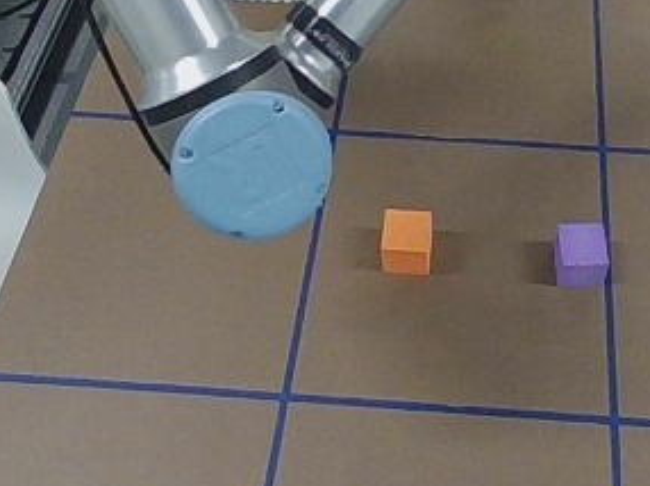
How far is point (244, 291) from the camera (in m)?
1.10
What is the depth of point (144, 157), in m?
1.22
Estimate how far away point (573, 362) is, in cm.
104.4
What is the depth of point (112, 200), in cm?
117.9
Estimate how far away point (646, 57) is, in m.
1.34
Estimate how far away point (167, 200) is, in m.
1.18
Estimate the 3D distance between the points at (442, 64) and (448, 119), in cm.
11.0
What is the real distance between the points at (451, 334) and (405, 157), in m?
0.28
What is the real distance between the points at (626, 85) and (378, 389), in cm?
60.7
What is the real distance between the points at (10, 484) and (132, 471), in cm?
13.7
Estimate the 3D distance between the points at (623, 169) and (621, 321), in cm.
24.1
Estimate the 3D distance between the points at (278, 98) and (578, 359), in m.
0.60
